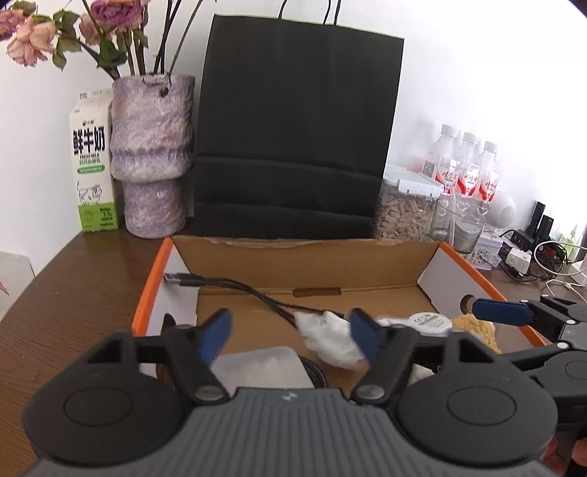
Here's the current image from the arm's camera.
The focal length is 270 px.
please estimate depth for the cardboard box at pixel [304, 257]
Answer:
Around 29.7cm.
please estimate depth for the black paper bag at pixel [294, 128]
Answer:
Around 33.0cm.
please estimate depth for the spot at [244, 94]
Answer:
Around 30.5cm.
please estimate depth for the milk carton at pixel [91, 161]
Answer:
Around 33.2cm.
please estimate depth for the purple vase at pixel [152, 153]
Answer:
Around 31.9cm.
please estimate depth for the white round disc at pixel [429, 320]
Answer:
Around 20.7cm.
